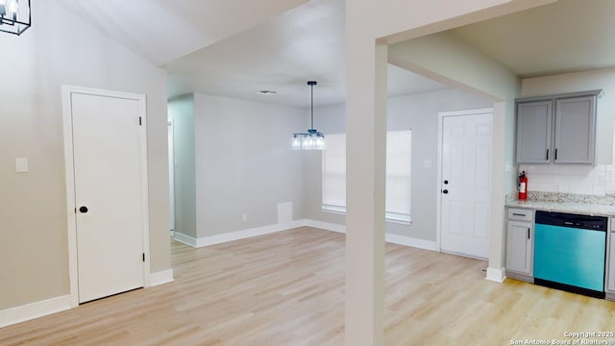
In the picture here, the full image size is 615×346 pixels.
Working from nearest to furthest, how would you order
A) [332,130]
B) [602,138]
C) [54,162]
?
1. [54,162]
2. [602,138]
3. [332,130]

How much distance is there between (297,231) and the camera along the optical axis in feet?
22.3

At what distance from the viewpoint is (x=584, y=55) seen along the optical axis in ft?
11.4

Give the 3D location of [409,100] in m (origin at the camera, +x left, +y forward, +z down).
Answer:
(-1.70, 5.58, -1.21)

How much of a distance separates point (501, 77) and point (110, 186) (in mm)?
4525

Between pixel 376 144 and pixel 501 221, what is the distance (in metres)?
2.92

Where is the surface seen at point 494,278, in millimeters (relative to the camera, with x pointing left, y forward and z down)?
(-2253, 4039, 1268)

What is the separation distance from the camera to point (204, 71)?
13.5ft

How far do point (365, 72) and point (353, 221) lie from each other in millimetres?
905

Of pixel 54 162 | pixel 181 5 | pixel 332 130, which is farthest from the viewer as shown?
pixel 332 130

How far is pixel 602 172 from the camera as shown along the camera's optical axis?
13.0 feet

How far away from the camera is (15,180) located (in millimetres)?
3047

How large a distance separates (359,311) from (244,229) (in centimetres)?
442

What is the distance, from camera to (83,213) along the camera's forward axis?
3398mm

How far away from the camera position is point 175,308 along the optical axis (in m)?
3.30

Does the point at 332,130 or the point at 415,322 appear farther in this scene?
the point at 332,130

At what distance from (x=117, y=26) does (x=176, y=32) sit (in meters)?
0.72

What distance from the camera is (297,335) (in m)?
2.79

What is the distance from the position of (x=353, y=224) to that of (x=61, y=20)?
135 inches

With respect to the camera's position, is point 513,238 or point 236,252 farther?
point 236,252

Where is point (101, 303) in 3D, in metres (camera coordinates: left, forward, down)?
(2.11, 3.42, 1.33)

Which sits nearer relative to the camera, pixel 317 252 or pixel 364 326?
pixel 364 326

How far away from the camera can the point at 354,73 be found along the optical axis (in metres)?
2.04
